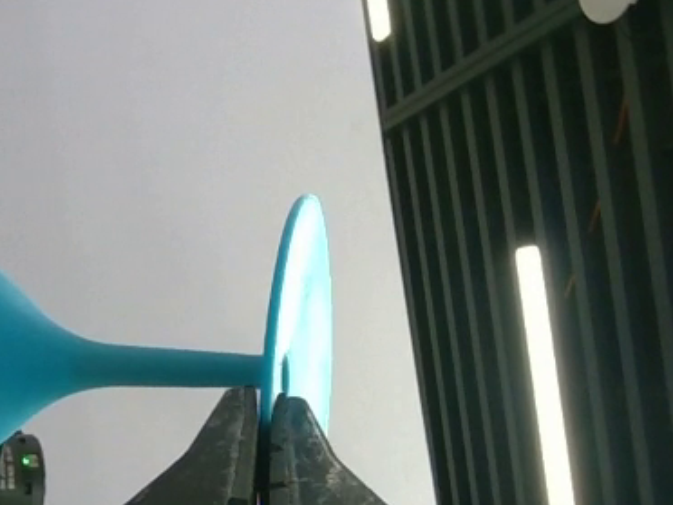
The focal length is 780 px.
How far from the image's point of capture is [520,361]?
101.56 inches

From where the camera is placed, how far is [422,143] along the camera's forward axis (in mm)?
3008

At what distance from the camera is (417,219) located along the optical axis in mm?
3091

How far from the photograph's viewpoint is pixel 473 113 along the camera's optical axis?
2695 millimetres

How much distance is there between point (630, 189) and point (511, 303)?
23.84 inches

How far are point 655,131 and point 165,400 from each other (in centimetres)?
157.0

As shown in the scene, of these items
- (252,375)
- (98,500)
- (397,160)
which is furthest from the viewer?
(397,160)

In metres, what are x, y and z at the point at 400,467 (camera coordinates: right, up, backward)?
(0.081, -0.276, -0.996)

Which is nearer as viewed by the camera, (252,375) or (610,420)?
(252,375)

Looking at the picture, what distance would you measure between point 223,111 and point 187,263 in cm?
19.5

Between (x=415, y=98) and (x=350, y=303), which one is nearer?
(x=350, y=303)

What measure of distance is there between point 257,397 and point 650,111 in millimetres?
2078

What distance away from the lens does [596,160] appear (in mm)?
2198

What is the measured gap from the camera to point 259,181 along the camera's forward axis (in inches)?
38.25

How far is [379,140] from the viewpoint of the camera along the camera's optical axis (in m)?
1.045

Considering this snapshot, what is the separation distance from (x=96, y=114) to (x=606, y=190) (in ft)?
5.343

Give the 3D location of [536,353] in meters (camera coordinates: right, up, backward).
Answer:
(0.622, -0.321, -2.497)

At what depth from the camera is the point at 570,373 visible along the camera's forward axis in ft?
7.840

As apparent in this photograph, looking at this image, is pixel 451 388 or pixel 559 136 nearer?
pixel 559 136

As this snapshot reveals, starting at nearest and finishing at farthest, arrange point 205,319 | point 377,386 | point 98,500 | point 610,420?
1. point 98,500
2. point 205,319
3. point 377,386
4. point 610,420

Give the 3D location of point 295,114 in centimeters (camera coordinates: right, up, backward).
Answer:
(-5.4, 17.3, -100.3)

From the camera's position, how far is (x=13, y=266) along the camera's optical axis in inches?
33.22

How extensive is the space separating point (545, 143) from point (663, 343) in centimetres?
69.1
